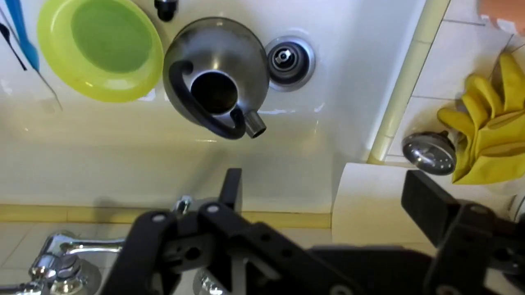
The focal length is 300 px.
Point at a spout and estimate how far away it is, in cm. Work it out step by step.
Location: (256, 127)
Edges: (246, 113), (259, 135)
Apparent span = √((259 - 246)² + (135 - 113)²) = 26 px
Physical span ≈ 4.3 cm
Depth = focal length × physical span / apparent span = 300 × 4.3 / 26 = 49.6 cm
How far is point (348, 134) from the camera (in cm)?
57.5
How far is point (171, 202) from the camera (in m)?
0.562
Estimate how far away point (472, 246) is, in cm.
8.7
